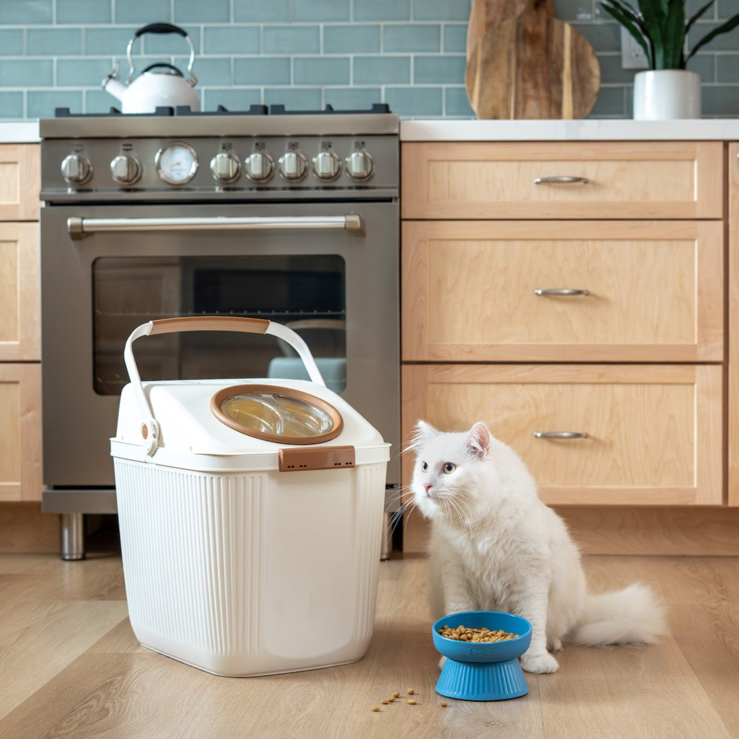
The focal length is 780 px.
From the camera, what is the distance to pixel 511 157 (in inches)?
77.3

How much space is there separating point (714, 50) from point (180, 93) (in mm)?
1690

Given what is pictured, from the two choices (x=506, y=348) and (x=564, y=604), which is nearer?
(x=564, y=604)

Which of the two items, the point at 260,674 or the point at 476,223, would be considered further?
the point at 476,223

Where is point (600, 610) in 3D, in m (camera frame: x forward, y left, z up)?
(1.37, -0.40, -0.42)

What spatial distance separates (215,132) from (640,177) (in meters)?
1.06

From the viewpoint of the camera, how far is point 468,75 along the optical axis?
2443mm

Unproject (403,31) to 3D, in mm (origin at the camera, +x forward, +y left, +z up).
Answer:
(2555, -112, 1102)

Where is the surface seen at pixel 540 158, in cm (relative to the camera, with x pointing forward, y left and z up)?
(196, -43, 53)

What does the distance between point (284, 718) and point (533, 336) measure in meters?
1.19

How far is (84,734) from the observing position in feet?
3.30

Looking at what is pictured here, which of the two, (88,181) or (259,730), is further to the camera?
(88,181)

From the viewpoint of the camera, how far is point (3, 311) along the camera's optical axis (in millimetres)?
1998

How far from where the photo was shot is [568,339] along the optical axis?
1960 millimetres

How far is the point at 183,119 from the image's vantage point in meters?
1.94

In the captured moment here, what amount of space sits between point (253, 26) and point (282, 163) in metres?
0.90

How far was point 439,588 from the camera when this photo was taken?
4.37ft

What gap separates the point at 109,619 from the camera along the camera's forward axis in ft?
4.95

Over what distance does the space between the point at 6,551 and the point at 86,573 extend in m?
0.39

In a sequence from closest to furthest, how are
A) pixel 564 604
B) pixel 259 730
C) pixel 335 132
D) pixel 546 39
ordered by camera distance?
pixel 259 730
pixel 564 604
pixel 335 132
pixel 546 39

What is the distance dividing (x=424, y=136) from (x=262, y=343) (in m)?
0.66

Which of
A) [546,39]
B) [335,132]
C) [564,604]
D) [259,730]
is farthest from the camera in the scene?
[546,39]

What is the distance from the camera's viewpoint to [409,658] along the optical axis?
1.29 meters
